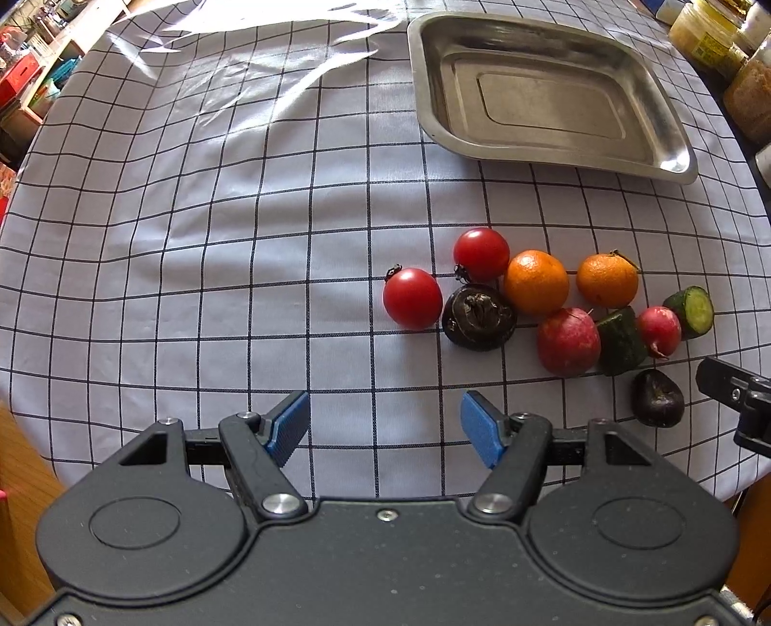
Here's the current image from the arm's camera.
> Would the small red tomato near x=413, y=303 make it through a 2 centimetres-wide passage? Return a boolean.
False
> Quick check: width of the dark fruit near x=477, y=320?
4.3 centimetres
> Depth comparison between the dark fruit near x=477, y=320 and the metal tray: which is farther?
The metal tray
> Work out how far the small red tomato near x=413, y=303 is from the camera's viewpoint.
20.1 centimetres
